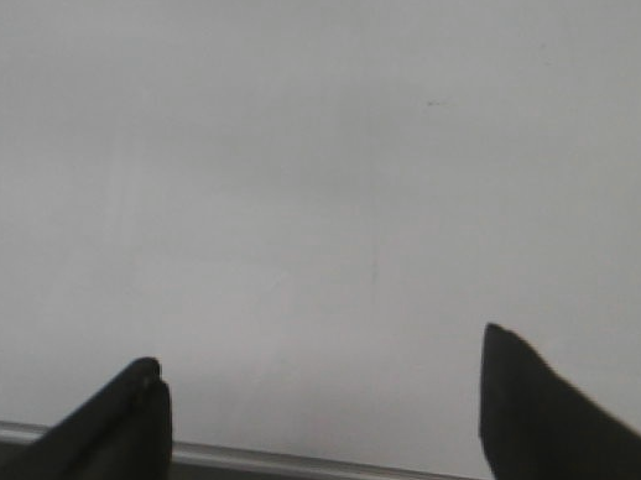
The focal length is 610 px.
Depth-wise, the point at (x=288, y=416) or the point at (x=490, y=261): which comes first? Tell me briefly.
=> The point at (x=490, y=261), by the look of it.
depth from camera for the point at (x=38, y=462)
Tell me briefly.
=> Somewhere near 7.8 centimeters.
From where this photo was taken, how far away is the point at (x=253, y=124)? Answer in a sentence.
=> The depth is 30.4 centimeters.
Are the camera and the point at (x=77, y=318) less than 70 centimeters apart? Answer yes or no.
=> Yes.
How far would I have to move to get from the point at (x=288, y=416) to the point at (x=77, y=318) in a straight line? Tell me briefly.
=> About 14.3 centimeters, straight-line.
